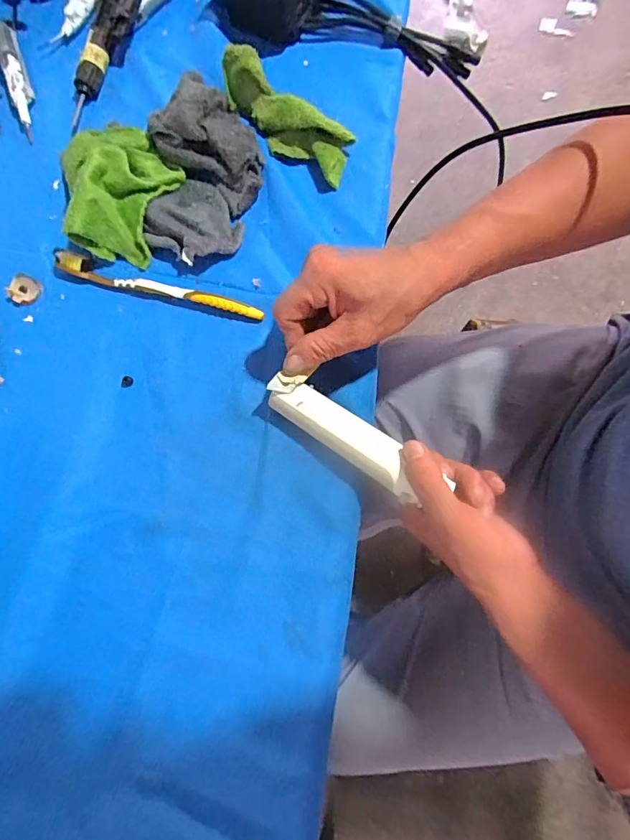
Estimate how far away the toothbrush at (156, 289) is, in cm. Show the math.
Edges: (54, 259), (261, 321)
Actual size across the view ≈ 18.2 cm
Size in pixels = √((261 - 54)² + (321 - 259)²) = 216 px
Focal length ≈ 450 px
Depth = focal length × actual size / size in pixels = 450 × 18.2 / 216 = 37.9 cm
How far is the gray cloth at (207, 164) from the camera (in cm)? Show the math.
Edges: (197, 74), (190, 267)
Actual size across the view ≈ 16.4 cm
Size in pixels = √((197 - 190)² + (267 - 74)²) = 193 px
Depth = focal length × actual size / size in pixels = 450 × 16.4 / 193 = 38.2 cm
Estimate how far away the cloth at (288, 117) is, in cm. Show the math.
Edges: (221, 64), (344, 170)
Actual size across the view ≈ 13.9 cm
Size in pixels = √((344 - 221)² + (170 - 64)²) = 162 px
Depth = focal length × actual size / size in pixels = 450 × 13.9 / 162 = 38.6 cm
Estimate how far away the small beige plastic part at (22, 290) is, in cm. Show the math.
Edges: (5, 290), (42, 290)
Actual size across the view ≈ 3.2 cm
Size in pixels = 42 - 5 = 37 px
Depth = focal length × actual size / size in pixels = 450 × 3.2 / 37 = 38.9 cm
